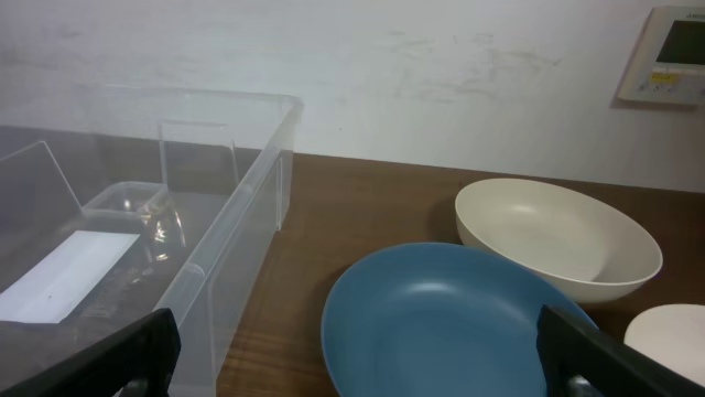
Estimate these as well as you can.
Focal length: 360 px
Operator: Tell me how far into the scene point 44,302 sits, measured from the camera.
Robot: 30.5cm
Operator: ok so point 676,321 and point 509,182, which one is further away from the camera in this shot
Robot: Point 509,182
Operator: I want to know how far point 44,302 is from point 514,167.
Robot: 63.5cm
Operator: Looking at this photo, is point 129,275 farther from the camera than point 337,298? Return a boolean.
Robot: True
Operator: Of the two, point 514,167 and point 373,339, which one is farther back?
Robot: Point 514,167
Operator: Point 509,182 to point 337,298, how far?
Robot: 30.9cm
